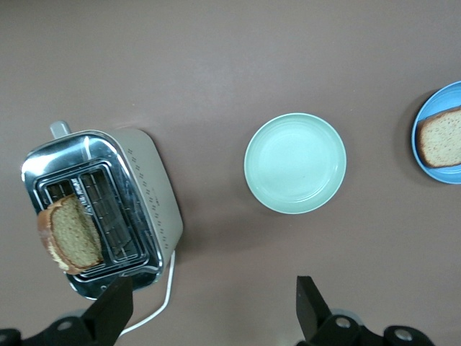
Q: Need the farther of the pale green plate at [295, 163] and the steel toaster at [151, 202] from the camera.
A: the pale green plate
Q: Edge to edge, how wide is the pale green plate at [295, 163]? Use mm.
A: 199 mm
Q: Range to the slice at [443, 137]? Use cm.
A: 53.1 cm
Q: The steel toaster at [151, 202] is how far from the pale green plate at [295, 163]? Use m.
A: 0.290 m
